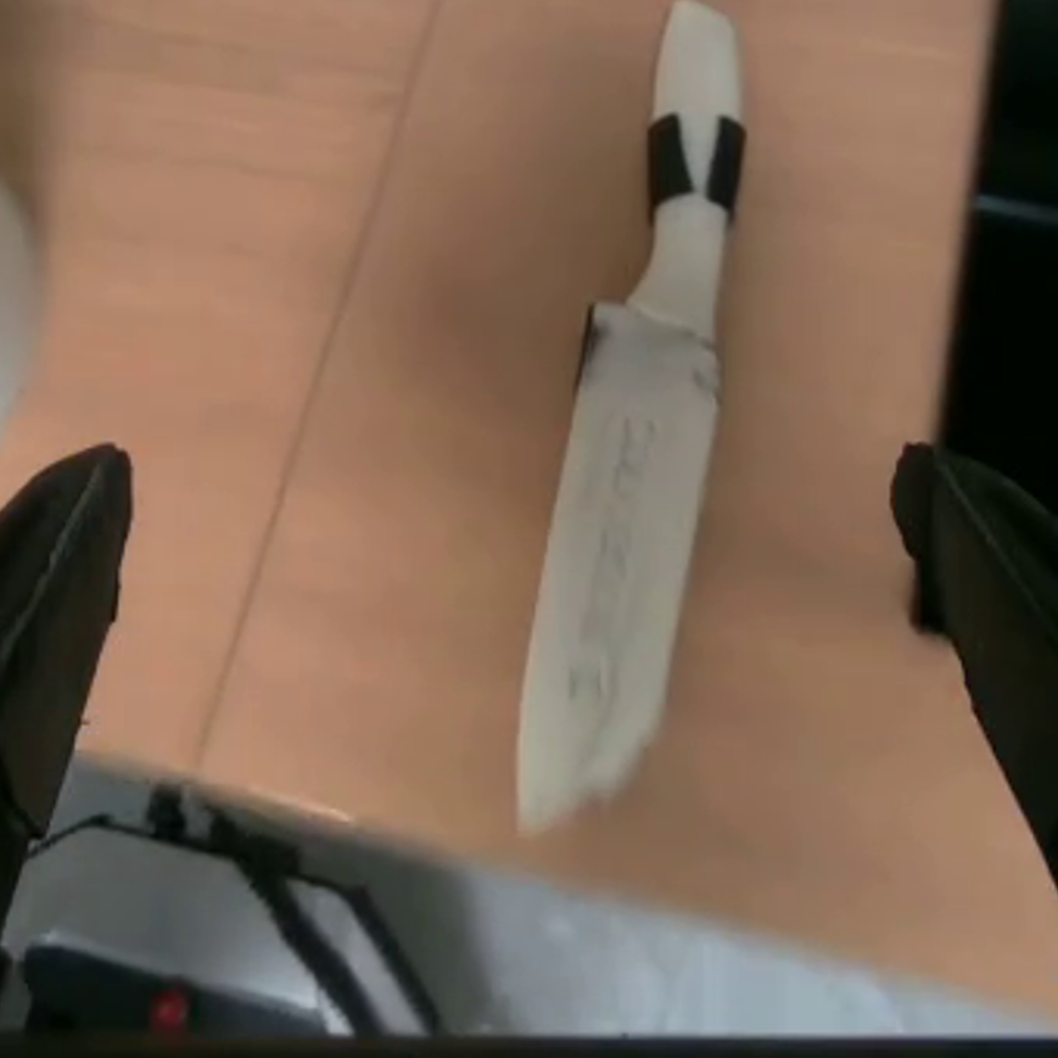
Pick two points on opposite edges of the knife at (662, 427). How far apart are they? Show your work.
Physical span ≈ 4.4 cm
Edge pixels: (574, 410), (715, 437)
Span in the image = √((715 − 574)² + (437 − 410)²) = 144 px
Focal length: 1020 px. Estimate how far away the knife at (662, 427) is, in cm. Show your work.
Depth = focal length × physical span / span in the image = 1020 × 4.4 / 144 = 31.2 cm
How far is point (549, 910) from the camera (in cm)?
97.3
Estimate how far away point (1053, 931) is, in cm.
27.6
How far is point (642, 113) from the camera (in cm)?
36.2
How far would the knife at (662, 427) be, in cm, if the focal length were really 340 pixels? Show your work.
Depth = focal length × physical span / span in the image = 340 × 4.4 / 144 = 10.4 cm
